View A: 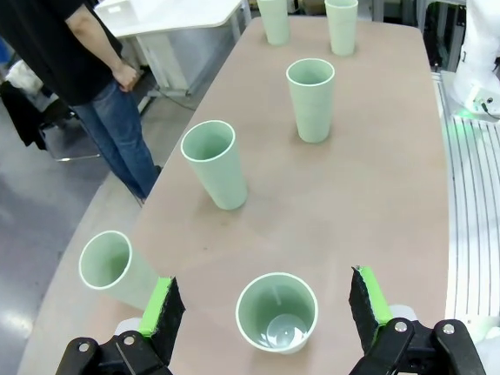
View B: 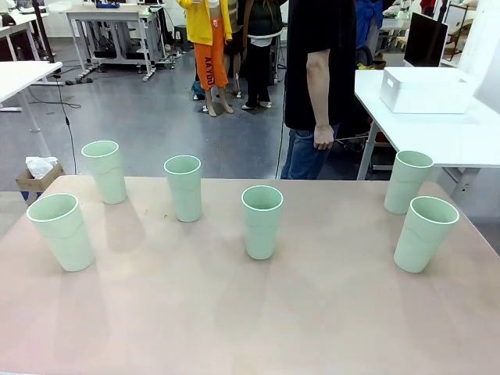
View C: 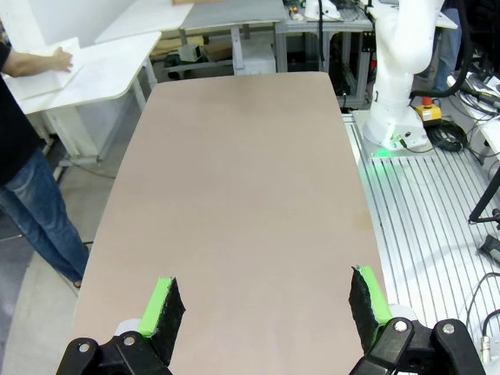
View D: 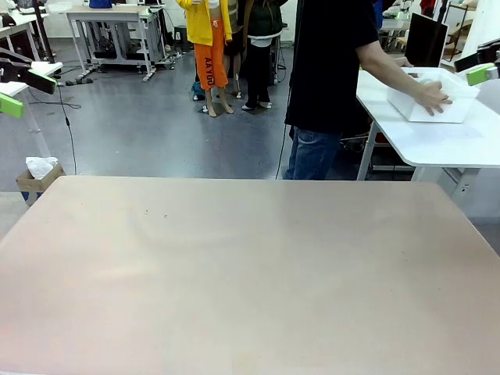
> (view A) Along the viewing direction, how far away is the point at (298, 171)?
The image puts the point at (298, 171) at a depth of 24.4in.
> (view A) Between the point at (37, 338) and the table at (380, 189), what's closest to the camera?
When the point at (37, 338) and the table at (380, 189) are compared by distance to the camera, the closer is the table at (380, 189).
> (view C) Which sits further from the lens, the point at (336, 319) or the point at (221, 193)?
When the point at (221, 193) and the point at (336, 319) are compared by camera distance, the farther is the point at (221, 193).
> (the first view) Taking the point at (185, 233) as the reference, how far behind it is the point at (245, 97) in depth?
The distance from the camera to the point at (245, 97) exceeds that to the point at (185, 233) by 8.1in.
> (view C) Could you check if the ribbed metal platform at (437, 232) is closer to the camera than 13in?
No
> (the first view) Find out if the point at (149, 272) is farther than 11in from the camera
Yes
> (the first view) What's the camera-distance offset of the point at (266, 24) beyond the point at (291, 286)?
The depth of the point at (266, 24) exceeds that of the point at (291, 286) by 20.2in.
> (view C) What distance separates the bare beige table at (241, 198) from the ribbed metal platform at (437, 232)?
The Euclidean distance from the bare beige table at (241, 198) to the ribbed metal platform at (437, 232) measures 20.7in.
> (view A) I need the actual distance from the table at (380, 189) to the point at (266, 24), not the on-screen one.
Straight-line distance, the table at (380, 189) to the point at (266, 24): 24.1in.
